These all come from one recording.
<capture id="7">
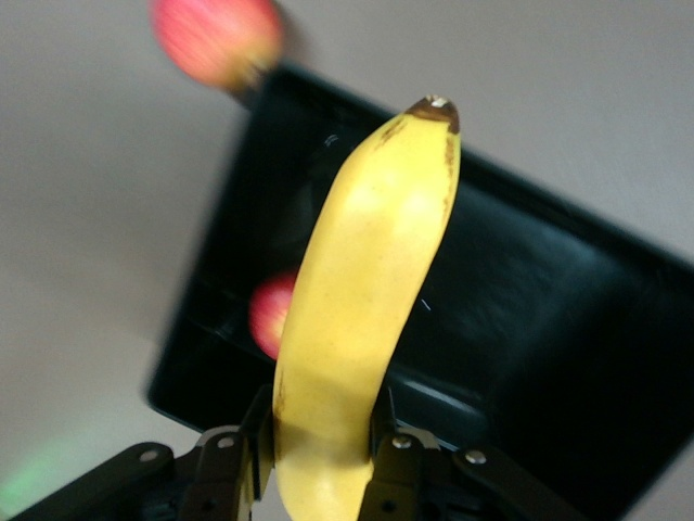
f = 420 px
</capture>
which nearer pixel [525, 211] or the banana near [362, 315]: the banana near [362, 315]
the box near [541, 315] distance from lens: 33.9 cm
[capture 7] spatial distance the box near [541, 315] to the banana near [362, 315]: 26.8 cm
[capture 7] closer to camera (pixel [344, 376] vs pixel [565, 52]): pixel [344, 376]
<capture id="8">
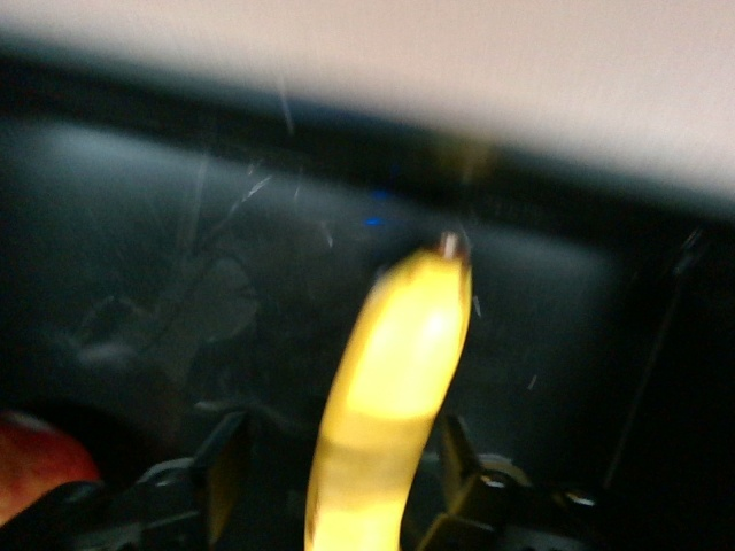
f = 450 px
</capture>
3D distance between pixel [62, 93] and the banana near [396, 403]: 16.6 cm
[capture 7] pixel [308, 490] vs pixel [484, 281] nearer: pixel [308, 490]
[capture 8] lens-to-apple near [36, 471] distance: 15.5 cm
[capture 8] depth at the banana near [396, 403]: 12.9 cm
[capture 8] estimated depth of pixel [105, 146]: 16.8 cm
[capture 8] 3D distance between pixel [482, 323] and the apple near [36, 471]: 16.9 cm
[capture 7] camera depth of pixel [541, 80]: 29.5 cm
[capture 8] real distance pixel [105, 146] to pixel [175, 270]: 5.3 cm
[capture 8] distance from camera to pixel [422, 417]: 13.3 cm
